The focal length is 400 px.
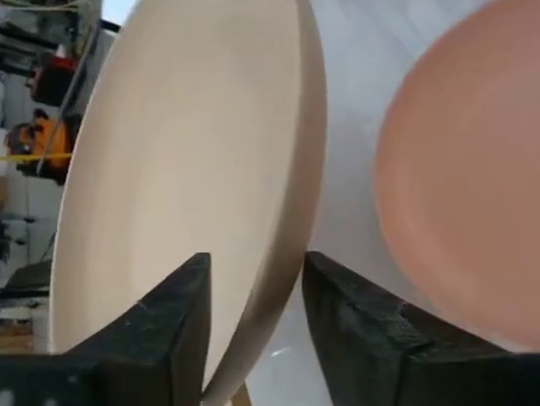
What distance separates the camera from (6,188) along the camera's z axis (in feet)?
13.39

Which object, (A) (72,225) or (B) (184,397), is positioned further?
(A) (72,225)

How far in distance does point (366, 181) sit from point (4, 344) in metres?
3.87

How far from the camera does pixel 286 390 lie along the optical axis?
372 mm

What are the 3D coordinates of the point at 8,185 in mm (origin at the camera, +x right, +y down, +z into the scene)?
(-2878, -197, 4098)

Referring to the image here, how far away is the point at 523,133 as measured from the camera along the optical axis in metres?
0.25

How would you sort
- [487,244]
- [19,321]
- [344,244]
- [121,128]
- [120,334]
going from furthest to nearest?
[19,321]
[344,244]
[487,244]
[121,128]
[120,334]

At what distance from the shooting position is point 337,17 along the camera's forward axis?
36.2cm

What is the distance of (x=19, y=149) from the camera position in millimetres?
3418

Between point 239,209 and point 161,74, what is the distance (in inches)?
3.84

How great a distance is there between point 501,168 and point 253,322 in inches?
8.74

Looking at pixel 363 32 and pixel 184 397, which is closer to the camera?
pixel 184 397

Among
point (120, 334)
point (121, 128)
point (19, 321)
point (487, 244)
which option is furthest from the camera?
point (19, 321)

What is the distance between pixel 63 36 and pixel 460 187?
419.4 cm

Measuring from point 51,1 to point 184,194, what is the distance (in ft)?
13.86

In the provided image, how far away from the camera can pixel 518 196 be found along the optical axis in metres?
0.25

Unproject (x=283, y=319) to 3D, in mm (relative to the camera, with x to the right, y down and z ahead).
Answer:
(12, 111, 384)

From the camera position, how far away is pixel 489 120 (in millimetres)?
264

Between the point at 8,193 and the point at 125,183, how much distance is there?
186.75 inches

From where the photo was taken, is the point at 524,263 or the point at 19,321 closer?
the point at 524,263

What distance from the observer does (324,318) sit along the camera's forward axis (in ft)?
0.31

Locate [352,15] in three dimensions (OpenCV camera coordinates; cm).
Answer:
(7.0, -16.0, 34.9)

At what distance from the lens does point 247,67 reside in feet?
0.50
